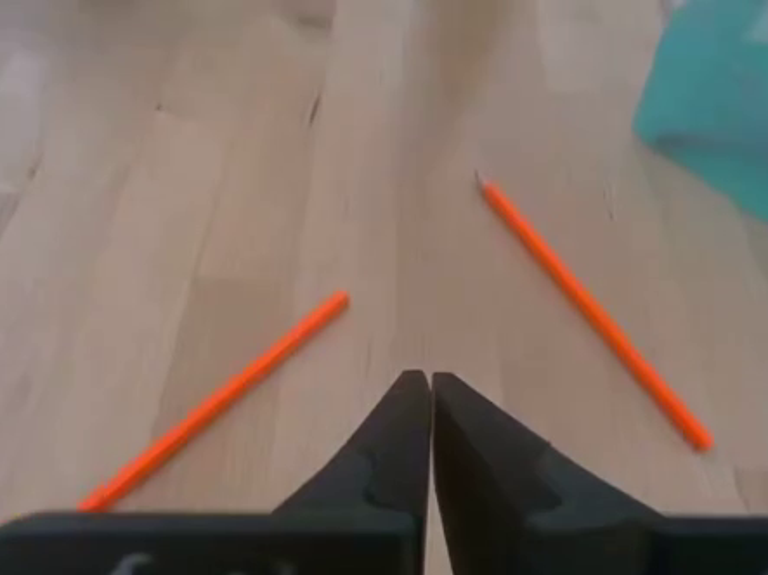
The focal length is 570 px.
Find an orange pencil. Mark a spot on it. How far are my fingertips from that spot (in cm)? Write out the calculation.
Where the fingertips would meet: pixel (436, 406), depth ≈ 10.9 cm
Orange pencil: pixel (699, 439), depth ≈ 23.0 cm
Forward = object depth - fingertip depth = 23.0 - 10.9 = 12.1 cm
Right of the fingertips ≈ 12.0 cm
Down from the fingertips ≈ 3.5 cm
Straight-line distance = sqrt(forward^2 + right^2 + down^2) = sqrt(12.1^2 + 12.0^2 + 3.5^2) = 17.4 cm
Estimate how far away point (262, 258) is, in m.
0.271
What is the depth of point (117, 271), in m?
0.262
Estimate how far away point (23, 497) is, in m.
0.204
